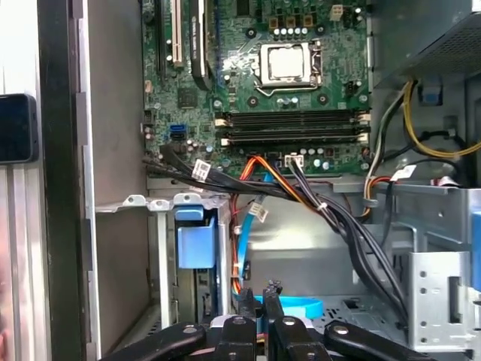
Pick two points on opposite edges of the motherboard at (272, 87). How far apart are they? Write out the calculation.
Real size ≈ 24.3 cm
Opposite edges: (144, 87), (368, 87)
Size in the image = 368 − 144 = 224 px
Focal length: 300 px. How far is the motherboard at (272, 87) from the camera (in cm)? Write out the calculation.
Distance = focal length × real size / size in the image = 300 × 24.3 / 224 = 32.5 cm
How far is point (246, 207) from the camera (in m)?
0.29
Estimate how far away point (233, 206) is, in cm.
27.2
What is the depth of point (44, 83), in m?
0.17
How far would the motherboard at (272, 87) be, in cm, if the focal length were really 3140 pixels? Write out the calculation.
Distance = focal length × real size / size in the image = 3140 × 24.3 / 224 = 340.6 cm
